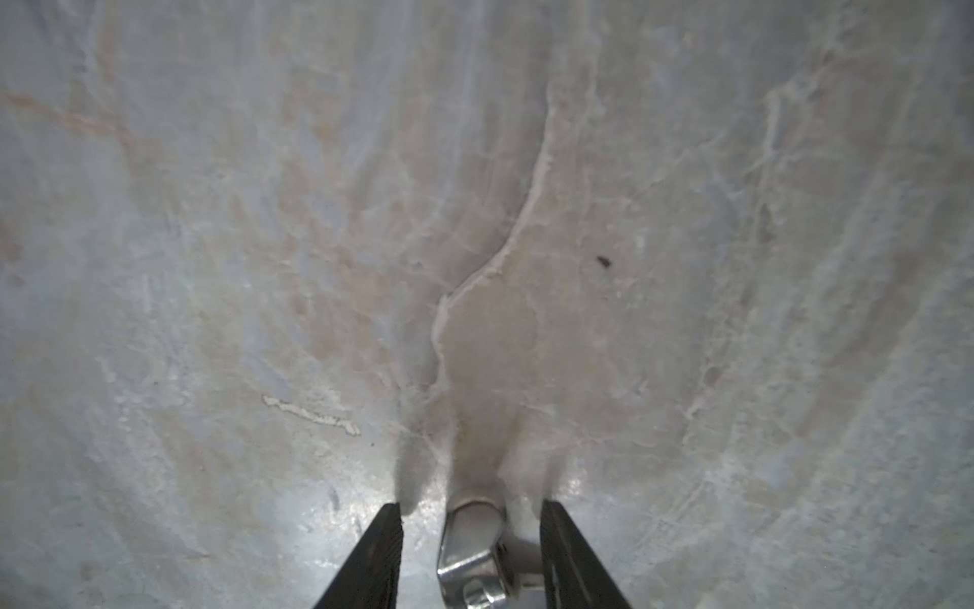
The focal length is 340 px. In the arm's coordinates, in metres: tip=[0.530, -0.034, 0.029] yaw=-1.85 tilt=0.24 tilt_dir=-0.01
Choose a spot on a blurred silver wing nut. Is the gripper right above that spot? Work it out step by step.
Blurred silver wing nut: pixel (473, 553)
Spot straight below the gripper: (466, 518)
Error right in the picture ≈ 0.003 m
Error up in the picture ≈ -0.007 m
Picture right, in the arm's axes = (cos(yaw), sin(yaw)) = (cos(-1.85), sin(-1.85)) = (-0.276, -0.961)
Picture up, in the arm's axes = (-sin(yaw), cos(yaw)) = (0.961, -0.276)
Move = error right * picture right + error up * picture up = 0.003 * (-0.276, -0.961) + (-0.007) * (0.961, -0.276) = (-0.008, -0.001) m
Goal = tip + move = (0.530, -0.034) + (-0.008, -0.001) = (0.522, -0.035) m
Length of the move = sqrt((-0.008)^2 + (-0.001)^2) = 0.008 m
Lined up (within 0.02 m)? 0.008 < 0.02, so yes
